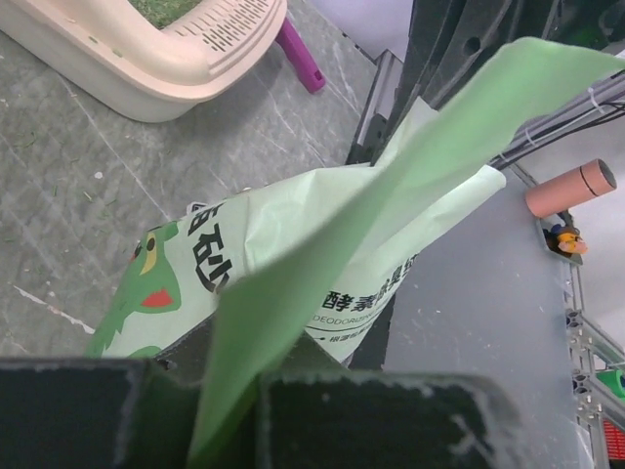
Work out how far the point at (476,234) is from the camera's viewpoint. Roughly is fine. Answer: 693 millimeters
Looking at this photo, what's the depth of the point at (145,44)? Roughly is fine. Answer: 314 millimeters
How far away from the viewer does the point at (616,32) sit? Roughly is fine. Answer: 311 millimeters
